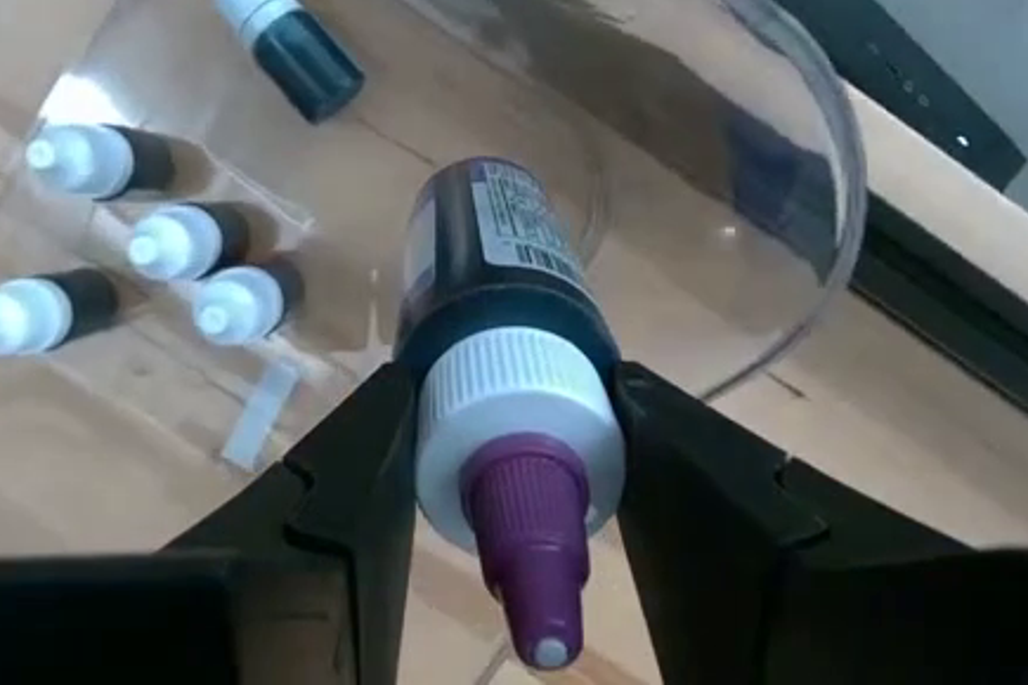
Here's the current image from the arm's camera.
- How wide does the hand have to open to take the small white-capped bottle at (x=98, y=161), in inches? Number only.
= 0.6
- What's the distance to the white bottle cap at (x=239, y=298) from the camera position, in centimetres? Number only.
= 17.1
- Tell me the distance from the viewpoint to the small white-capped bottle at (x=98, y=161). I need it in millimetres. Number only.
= 168
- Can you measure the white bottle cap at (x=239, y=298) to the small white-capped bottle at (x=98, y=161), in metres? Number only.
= 0.043
